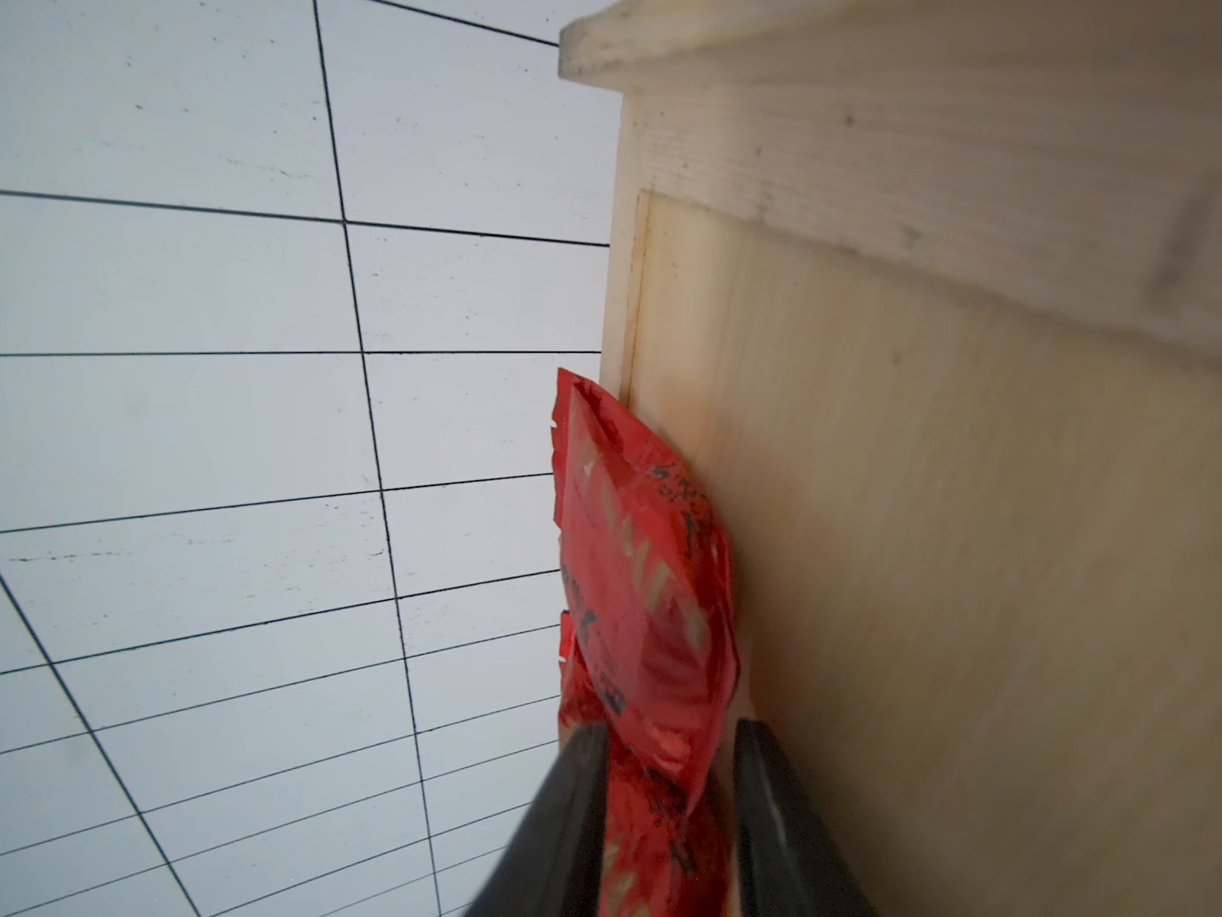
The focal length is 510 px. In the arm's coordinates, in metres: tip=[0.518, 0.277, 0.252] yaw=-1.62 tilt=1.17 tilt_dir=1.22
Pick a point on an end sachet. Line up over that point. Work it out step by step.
End sachet: at (639, 555)
Going straight down, the gripper lands at: (672, 751)
Error right in the picture ≈ -0.009 m
Error up in the picture ≈ 0.034 m
Picture right, in the arm's axes = (cos(yaw), sin(yaw)) = (cos(-1.62), sin(-1.62)) = (-0.049, -0.999)
Picture up, in the arm's axes = (-sin(yaw), cos(yaw)) = (0.999, -0.049)
Move = error right × picture right + error up × picture up = -0.009 × (-0.049, -0.999) + 0.034 × (0.999, -0.049) = (0.034, 0.007) m
Target = tip + move = (0.518, 0.277) + (0.034, 0.007) = (0.552, 0.284) m
Length of the move = √(0.034² + 0.007²) = 0.035 m
Already lined up (within 0.02 m)? 0.035 ≥ 0.02, so no
